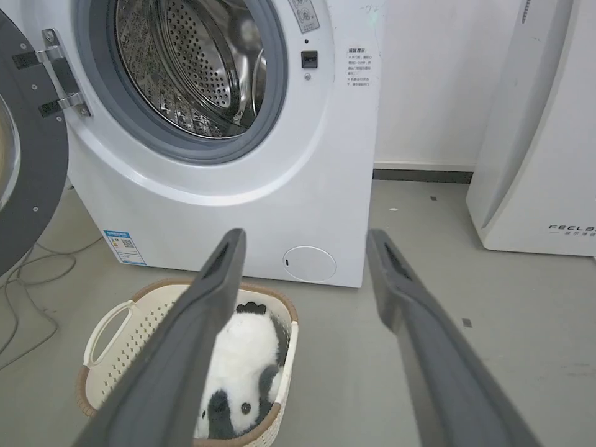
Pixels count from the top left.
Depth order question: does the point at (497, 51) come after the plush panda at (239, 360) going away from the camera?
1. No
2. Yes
2. Yes
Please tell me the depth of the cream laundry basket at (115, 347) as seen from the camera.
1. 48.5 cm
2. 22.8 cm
1. 48.5 cm
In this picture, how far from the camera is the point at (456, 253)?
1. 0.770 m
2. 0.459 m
1. 0.770 m
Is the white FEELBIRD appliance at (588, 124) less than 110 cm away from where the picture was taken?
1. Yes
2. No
1. Yes
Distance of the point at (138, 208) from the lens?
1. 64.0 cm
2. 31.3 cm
1. 64.0 cm
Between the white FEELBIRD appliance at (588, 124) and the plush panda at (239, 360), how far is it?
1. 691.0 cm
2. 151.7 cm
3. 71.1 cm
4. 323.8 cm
3. 71.1 cm
